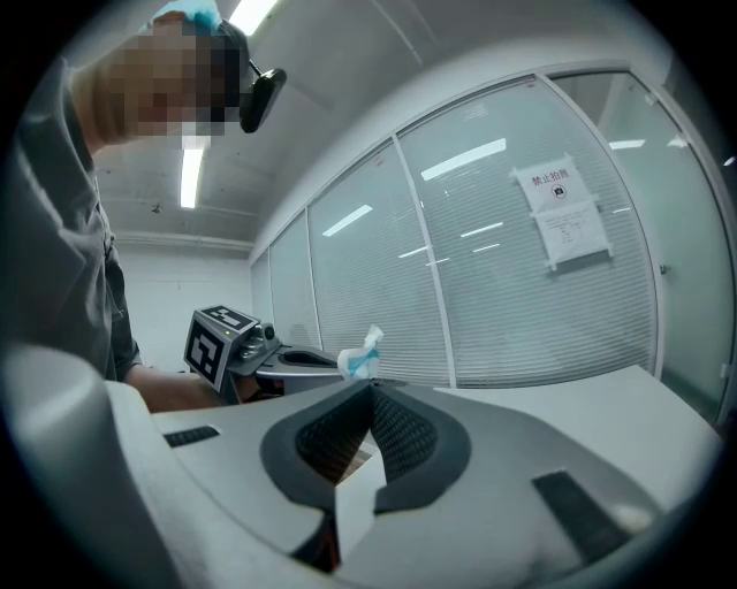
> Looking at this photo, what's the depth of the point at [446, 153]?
79.5 centimetres.
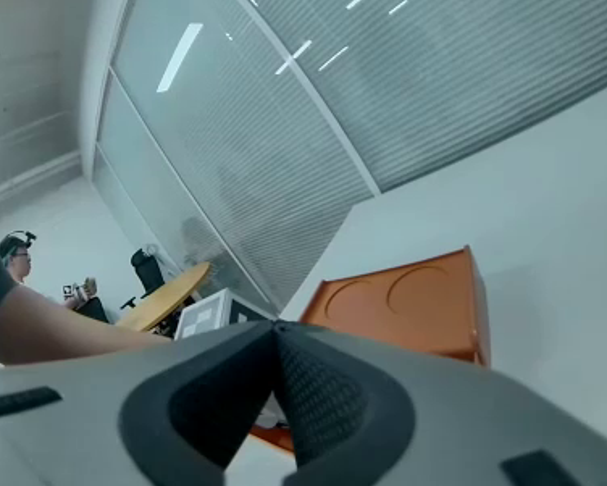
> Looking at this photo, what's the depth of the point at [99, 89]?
131.8 centimetres.
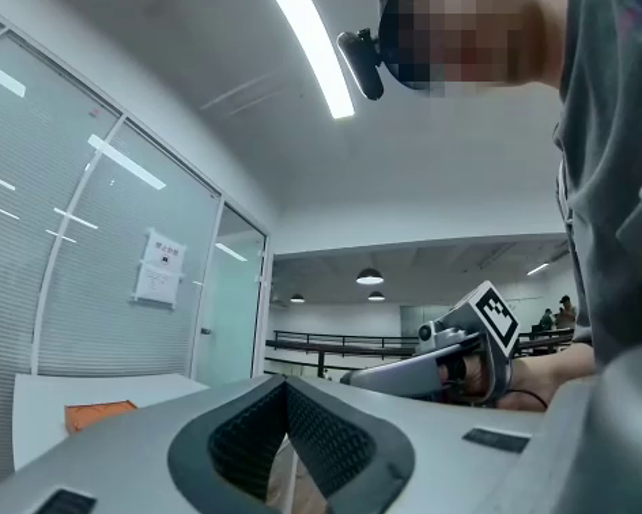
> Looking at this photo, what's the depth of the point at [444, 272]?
574.2 centimetres.
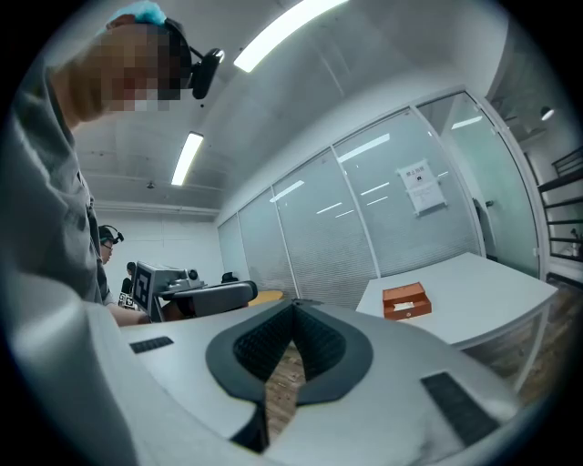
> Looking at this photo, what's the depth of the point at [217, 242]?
343.1 centimetres.
